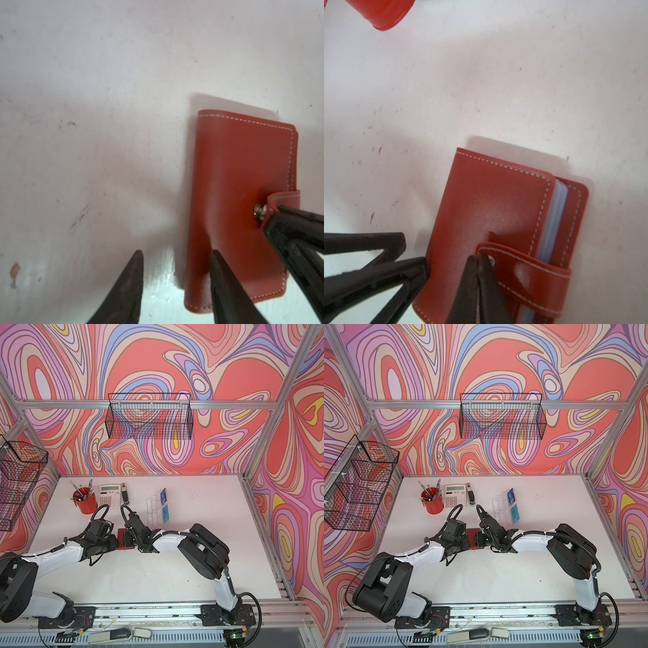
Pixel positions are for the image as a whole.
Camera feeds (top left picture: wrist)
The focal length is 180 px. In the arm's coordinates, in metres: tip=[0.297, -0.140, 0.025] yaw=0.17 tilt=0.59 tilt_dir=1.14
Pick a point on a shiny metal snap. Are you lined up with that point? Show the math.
Shiny metal snap: at (258, 210)
Spot straight below the gripper: (167, 250)
Error right in the image ≈ 0.055 m
Error up in the image ≈ 0.021 m
Image right, in the arm's axes = (cos(yaw), sin(yaw)) = (cos(0.17), sin(0.17)) = (0.986, 0.169)
Image up, in the arm's axes = (-sin(yaw), cos(yaw)) = (-0.169, 0.986)
Move = error right · image right + error up · image up = 0.055 · (0.986, 0.169) + 0.021 · (-0.169, 0.986) = (0.051, 0.030) m
Target = tip + move = (0.297, -0.140) + (0.051, 0.030) = (0.348, -0.110) m
Distance to move = √(0.051² + 0.030²) = 0.059 m
Lined up (within 0.02 m)? 0.059 ≥ 0.02, so no
